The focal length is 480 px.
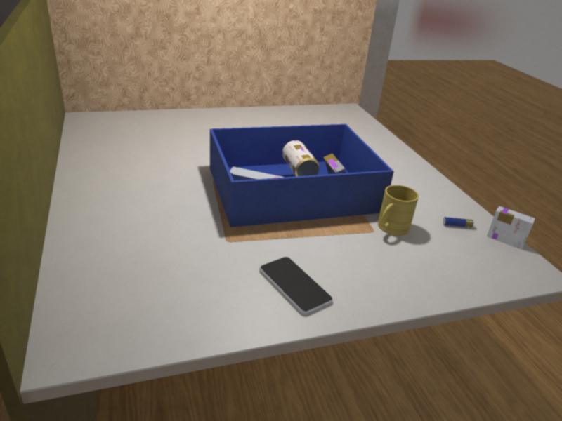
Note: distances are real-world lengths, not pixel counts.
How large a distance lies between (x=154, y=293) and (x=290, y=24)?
1154mm

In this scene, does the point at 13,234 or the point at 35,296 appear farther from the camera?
the point at 35,296

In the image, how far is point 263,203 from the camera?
1102 millimetres

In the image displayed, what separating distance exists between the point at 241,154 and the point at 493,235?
69.1 cm

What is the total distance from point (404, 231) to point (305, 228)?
237 millimetres

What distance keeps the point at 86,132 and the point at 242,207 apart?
69.0 centimetres

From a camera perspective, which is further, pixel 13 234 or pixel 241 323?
pixel 241 323

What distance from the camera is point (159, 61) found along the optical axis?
63.51 inches

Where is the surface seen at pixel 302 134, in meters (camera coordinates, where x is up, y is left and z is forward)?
(0.218, -0.061, 1.370)

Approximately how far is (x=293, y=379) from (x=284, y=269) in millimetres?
995

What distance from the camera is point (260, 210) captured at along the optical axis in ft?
3.648

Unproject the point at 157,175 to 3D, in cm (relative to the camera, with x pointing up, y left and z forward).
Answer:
(9.6, 33.6, 129.6)

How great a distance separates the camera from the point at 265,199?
43.26 inches

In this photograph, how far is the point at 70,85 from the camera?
61.80 inches

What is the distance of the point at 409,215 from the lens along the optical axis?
111.6cm

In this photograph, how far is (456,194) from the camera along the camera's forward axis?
134.3 centimetres

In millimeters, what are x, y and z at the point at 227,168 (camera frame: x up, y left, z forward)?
(98, 124, 1104)

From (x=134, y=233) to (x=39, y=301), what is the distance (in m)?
0.254

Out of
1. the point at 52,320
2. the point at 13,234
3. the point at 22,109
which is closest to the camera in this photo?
the point at 13,234

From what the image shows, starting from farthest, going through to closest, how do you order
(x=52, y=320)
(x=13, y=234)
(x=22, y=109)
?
(x=22, y=109) > (x=52, y=320) > (x=13, y=234)

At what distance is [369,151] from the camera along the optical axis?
1258mm

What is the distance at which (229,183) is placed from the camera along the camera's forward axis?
3.531ft
